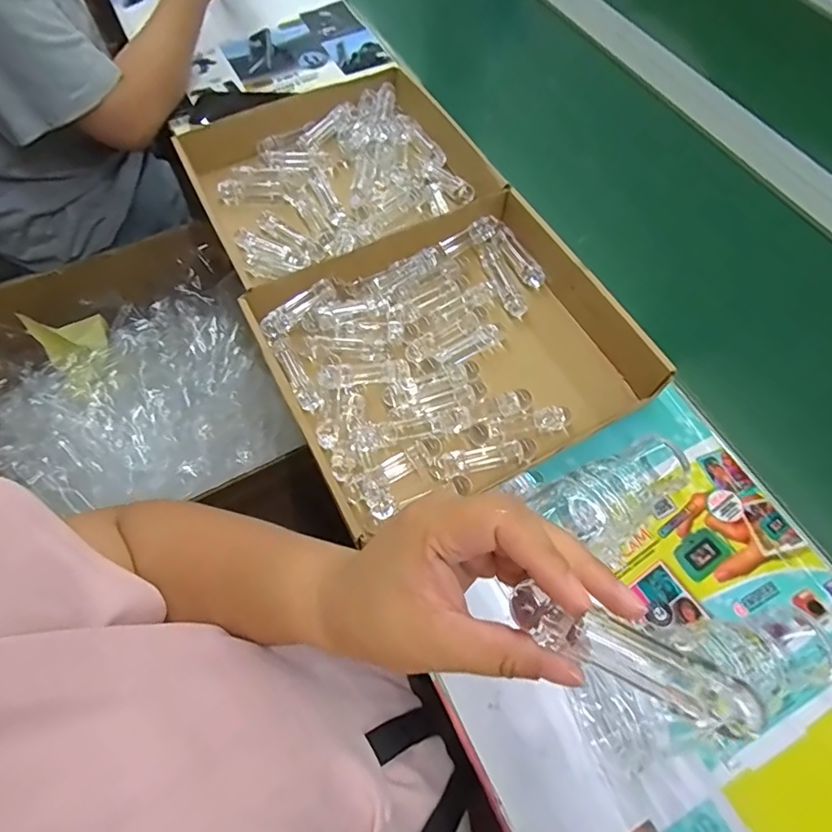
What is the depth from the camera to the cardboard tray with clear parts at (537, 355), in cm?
49.9
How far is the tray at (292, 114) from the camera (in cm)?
60.8
